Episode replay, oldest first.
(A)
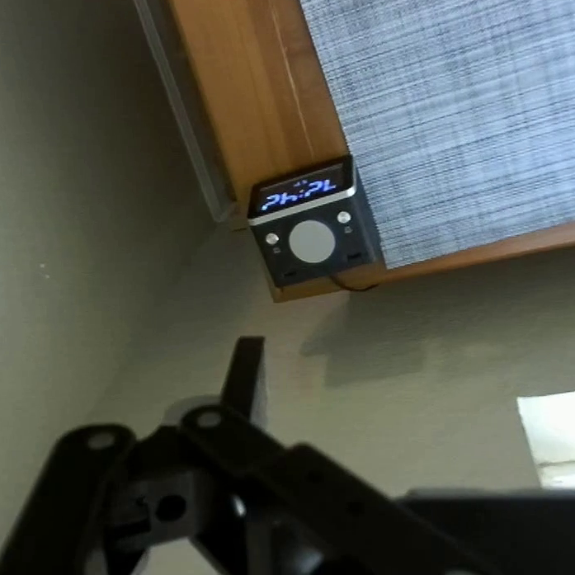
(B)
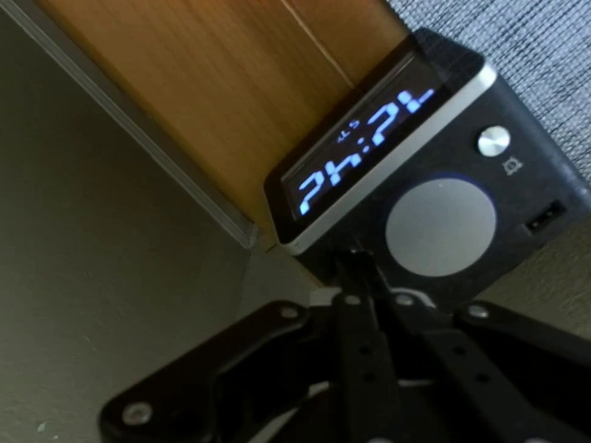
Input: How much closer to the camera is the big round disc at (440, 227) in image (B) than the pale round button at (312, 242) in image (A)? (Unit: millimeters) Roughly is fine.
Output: 352 millimeters.
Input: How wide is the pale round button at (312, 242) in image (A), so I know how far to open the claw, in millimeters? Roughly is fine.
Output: Roughly 40 millimeters.
